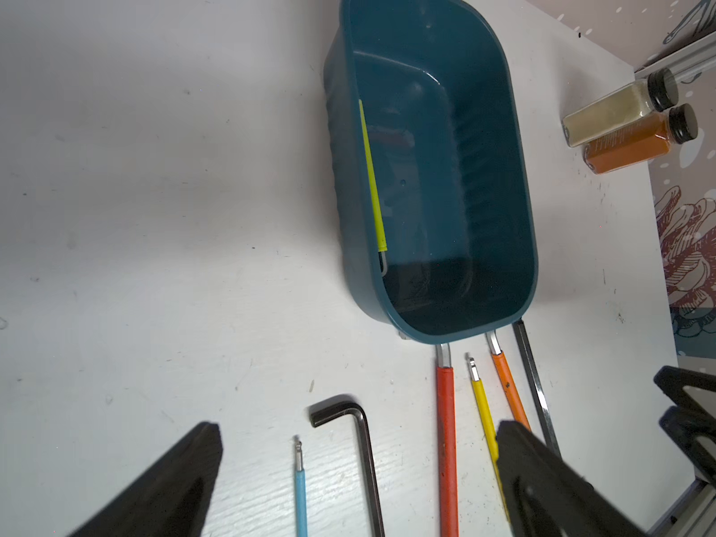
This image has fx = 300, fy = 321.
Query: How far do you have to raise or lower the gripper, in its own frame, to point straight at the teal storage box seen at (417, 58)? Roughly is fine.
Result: Approximately 0.12 m up.
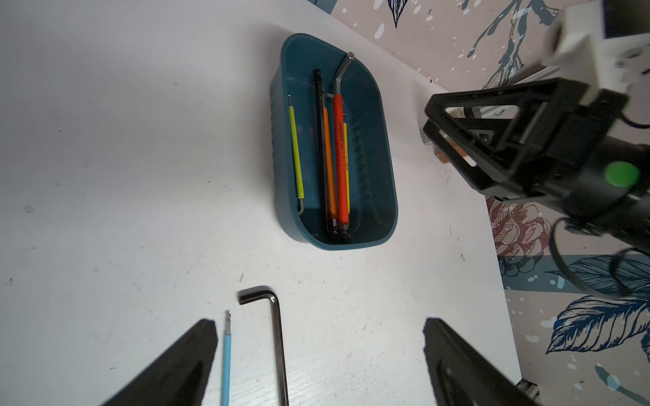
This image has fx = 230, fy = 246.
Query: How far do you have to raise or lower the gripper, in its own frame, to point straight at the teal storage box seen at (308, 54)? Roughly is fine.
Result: Approximately 0.11 m up.
